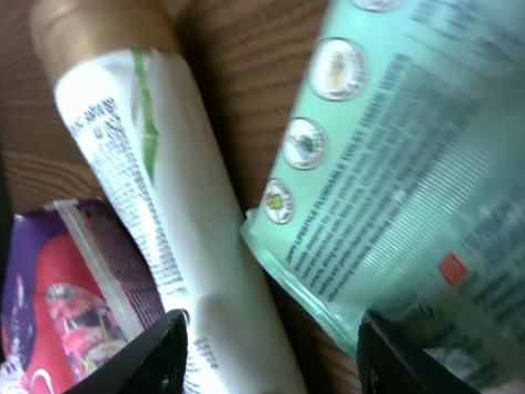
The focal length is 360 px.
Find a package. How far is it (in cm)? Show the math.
Pixel: (127, 96)
Edges: (122, 220), (227, 178)
Size in pixels = √((227 - 122)² + (220 - 178)²) = 113 px
True size ≈ 3.7 cm
Distance = focal length × true size / size in pixels = 360 × 3.7 / 113 = 11.8 cm
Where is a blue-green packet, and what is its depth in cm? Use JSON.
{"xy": [442, 217], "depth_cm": 7.4}
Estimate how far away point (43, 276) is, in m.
0.16
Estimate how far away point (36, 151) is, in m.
0.29
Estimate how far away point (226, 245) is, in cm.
11.8
